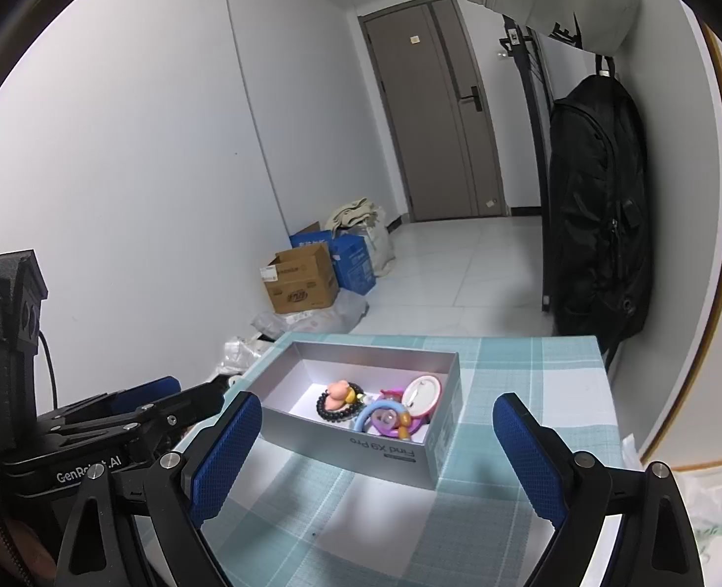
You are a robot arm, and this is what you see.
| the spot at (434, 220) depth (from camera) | 254.2 cm |
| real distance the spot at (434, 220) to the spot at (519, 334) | 178.1 cm |
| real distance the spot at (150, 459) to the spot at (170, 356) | 102.3 cm |
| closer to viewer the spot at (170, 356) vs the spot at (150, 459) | The spot at (150, 459) |
